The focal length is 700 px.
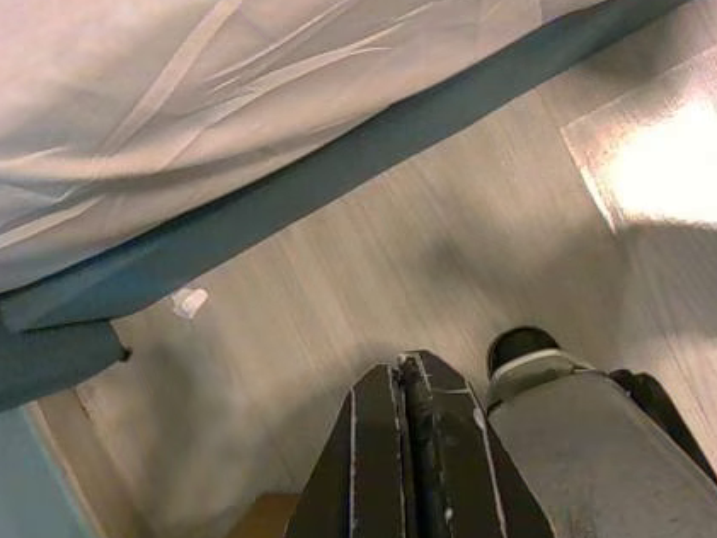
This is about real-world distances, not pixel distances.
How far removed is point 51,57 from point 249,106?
0.315 ft

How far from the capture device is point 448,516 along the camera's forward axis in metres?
0.07

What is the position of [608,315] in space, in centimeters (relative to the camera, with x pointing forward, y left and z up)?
(62.8, -23.0, -4.2)

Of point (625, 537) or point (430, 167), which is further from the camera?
point (430, 167)

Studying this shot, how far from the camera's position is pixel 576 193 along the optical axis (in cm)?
63.2

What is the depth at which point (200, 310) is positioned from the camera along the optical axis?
2.352 feet

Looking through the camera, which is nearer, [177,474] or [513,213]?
[513,213]

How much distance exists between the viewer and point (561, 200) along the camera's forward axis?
63.5 cm

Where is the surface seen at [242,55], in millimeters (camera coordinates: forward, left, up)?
(323, 52, 98)

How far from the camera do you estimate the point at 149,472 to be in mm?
730

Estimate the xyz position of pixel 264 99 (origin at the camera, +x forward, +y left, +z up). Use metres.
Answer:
(0.360, 0.047, 0.087)

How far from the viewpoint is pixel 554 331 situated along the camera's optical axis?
63.8 cm

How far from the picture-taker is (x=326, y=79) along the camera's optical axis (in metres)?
0.36

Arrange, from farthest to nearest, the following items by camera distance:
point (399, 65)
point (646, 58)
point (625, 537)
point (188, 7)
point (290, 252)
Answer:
1. point (290, 252)
2. point (646, 58)
3. point (399, 65)
4. point (188, 7)
5. point (625, 537)

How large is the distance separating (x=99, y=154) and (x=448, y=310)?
1.283ft

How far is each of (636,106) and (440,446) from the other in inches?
24.23

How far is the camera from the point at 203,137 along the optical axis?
14.43 inches

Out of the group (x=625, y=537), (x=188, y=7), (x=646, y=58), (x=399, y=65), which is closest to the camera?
(x=625, y=537)

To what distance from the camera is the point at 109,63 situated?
0.999 ft

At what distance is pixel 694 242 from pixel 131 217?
1.561 ft

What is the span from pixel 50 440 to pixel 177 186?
438 millimetres

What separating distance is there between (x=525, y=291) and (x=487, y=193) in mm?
98

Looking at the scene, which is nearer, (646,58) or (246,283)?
(646,58)
